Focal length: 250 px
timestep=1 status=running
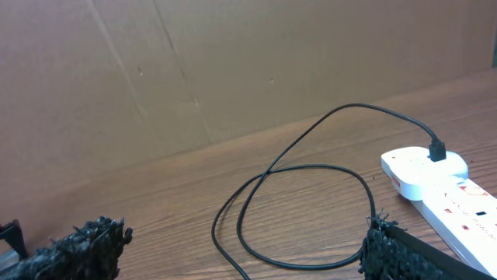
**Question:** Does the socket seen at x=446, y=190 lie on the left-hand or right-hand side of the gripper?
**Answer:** right

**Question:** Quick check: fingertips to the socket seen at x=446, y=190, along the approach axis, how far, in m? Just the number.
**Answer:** 0.152

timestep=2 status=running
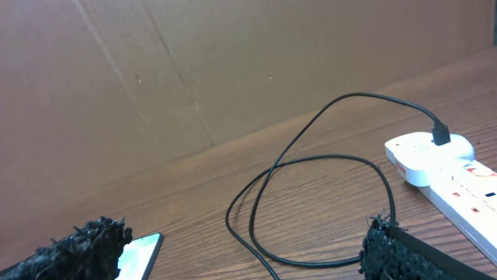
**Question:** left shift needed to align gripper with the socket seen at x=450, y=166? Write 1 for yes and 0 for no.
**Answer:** 0

